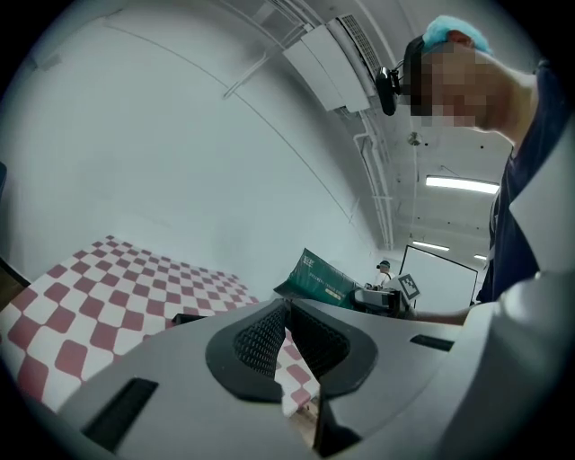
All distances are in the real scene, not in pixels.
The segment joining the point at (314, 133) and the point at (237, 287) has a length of 1.82 m.
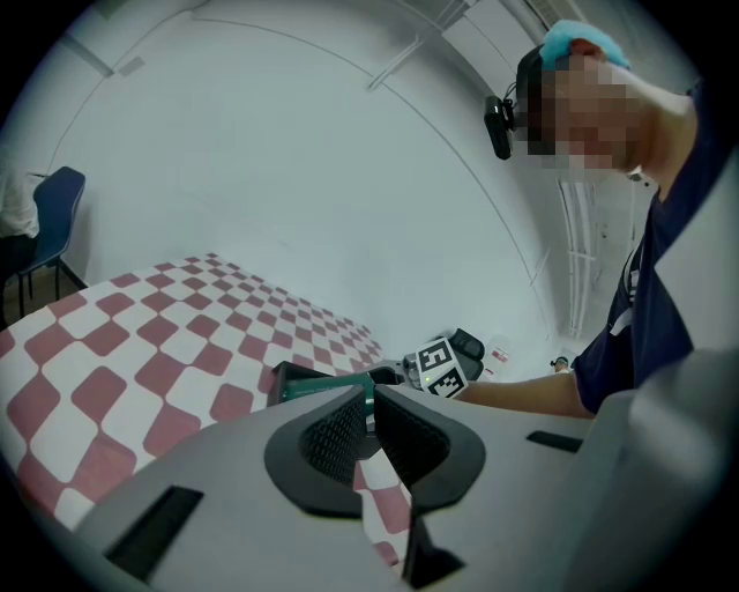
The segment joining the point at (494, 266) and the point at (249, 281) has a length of 1.83 m.
